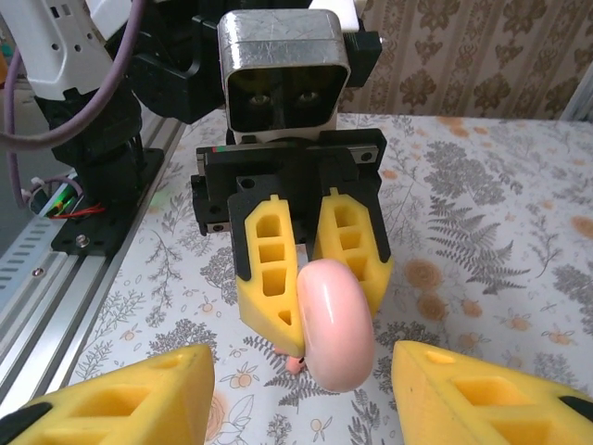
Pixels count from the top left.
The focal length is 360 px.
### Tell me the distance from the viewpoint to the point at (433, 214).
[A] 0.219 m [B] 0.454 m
[B] 0.454 m

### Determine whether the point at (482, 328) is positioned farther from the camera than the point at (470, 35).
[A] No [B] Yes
[A] No

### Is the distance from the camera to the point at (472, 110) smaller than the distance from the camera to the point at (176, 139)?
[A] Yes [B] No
[B] No

